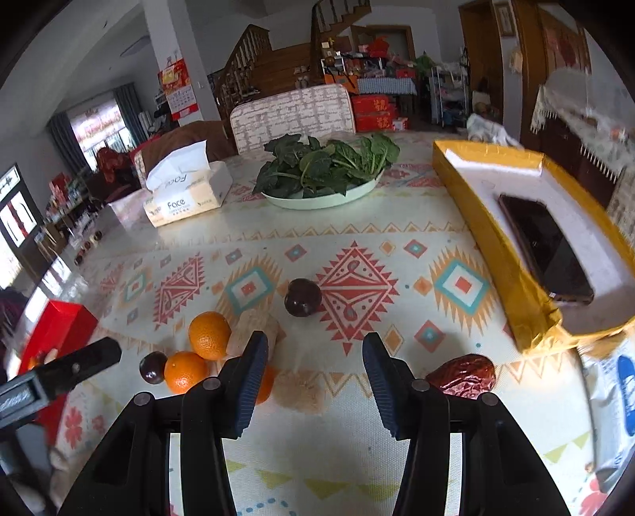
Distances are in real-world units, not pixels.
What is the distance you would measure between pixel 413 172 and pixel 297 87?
10.571 feet

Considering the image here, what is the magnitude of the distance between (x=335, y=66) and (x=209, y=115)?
1.42 meters

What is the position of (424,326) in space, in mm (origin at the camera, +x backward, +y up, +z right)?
(-155, -37, 77)

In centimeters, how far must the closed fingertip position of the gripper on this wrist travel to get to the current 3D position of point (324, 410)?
4.6

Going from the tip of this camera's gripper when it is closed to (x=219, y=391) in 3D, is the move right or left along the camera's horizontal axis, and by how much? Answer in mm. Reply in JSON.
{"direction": "left", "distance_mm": 33}

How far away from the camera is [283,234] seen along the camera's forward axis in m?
0.26

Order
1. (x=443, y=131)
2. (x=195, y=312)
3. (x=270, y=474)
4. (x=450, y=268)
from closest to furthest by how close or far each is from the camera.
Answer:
(x=270, y=474), (x=450, y=268), (x=195, y=312), (x=443, y=131)

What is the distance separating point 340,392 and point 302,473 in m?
0.06

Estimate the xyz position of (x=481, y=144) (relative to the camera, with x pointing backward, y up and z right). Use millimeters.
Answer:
(-269, 199, 258)

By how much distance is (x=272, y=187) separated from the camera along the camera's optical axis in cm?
29.0

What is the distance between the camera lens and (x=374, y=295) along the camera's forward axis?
18.3cm

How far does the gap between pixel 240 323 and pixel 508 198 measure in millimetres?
313

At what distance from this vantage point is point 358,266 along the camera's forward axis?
0.680 ft

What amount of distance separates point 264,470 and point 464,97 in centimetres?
404.3

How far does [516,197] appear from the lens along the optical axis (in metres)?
0.21

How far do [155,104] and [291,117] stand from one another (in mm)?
6695

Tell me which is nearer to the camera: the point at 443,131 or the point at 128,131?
the point at 443,131

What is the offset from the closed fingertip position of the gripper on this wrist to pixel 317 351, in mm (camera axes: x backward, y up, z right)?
(-32, -16, 2)

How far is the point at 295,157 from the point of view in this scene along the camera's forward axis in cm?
27.8

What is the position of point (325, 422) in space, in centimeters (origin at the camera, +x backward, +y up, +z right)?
(-12.6, -8.8, 0.7)

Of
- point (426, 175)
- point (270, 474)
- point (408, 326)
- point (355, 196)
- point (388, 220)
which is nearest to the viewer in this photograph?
point (270, 474)

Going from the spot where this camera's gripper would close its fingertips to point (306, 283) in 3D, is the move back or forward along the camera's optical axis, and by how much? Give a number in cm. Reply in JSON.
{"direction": "forward", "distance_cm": 4.6}

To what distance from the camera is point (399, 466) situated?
0.10 m

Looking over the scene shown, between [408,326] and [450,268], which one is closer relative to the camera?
[408,326]

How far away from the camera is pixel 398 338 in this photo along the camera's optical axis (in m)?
0.15

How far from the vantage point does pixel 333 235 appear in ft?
0.80

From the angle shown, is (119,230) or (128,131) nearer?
(119,230)
